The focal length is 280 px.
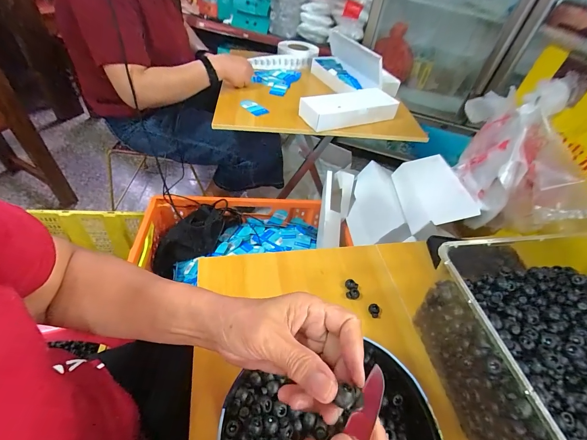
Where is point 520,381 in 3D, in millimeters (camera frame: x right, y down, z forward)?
(184, 131, 219)

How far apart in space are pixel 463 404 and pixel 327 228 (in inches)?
22.37

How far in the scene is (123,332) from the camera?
0.285 meters

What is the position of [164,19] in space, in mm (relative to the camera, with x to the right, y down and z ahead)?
(-375, -584, 847)

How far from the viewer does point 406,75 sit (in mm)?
1437

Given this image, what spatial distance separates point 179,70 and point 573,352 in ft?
2.968

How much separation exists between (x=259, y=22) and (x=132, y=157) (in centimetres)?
93.7

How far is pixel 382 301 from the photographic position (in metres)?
0.415

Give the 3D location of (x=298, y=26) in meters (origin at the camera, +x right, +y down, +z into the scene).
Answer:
(0.025, -0.969, 1.443)

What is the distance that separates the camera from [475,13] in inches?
51.60

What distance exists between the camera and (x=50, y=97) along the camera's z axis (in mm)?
1564

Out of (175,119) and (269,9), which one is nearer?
(175,119)

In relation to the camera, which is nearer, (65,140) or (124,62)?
(124,62)

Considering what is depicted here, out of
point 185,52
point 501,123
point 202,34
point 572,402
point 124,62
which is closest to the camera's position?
point 572,402

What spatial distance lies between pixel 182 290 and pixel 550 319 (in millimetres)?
421

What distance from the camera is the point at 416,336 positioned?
38.7 centimetres

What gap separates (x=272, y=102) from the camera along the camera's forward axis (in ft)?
2.802

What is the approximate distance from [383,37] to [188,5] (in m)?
1.058

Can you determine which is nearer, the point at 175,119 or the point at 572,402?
the point at 572,402

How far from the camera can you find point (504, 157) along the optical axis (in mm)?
517

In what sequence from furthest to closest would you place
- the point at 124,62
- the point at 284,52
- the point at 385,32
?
1. the point at 385,32
2. the point at 284,52
3. the point at 124,62

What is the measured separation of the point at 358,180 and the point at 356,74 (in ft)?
1.303

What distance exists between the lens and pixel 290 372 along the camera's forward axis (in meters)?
0.194
